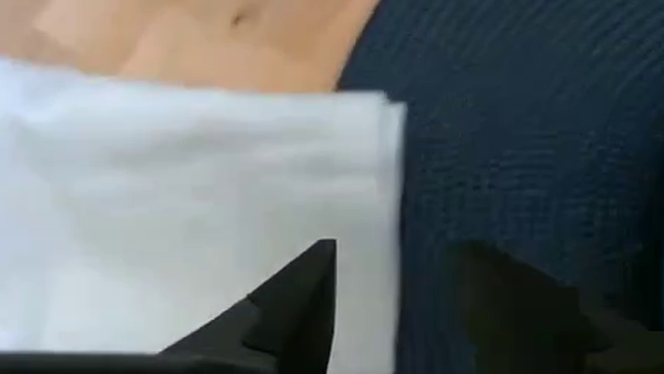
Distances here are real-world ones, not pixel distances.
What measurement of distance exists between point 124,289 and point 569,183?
0.558ft

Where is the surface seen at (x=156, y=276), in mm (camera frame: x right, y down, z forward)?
(-66, 34, 178)

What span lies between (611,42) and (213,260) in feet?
0.58

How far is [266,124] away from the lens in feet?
0.54

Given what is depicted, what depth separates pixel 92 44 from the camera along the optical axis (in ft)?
0.63

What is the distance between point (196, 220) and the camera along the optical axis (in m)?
0.18

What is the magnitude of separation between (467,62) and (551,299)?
127mm

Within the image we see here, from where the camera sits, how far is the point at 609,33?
0.580ft

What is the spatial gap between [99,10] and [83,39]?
0.01 metres

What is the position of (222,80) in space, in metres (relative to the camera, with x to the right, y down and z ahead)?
(-0.043, -0.042, 0.186)

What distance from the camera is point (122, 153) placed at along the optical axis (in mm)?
171

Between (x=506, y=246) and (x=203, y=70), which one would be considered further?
(x=203, y=70)

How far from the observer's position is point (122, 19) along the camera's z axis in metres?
0.19

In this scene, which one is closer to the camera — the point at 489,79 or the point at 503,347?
the point at 503,347

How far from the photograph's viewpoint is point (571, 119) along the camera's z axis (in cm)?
17.1

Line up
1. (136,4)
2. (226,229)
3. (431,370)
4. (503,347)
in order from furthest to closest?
(136,4) → (226,229) → (431,370) → (503,347)

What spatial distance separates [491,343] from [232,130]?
115 mm

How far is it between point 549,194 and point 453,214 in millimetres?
36

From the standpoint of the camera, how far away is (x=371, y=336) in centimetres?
15.8

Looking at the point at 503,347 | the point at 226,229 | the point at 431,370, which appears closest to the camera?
the point at 503,347

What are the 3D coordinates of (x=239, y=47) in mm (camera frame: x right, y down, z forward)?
(-37, -56, 188)

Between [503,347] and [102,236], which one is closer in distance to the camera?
[503,347]

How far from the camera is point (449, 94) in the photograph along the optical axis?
0.18 m
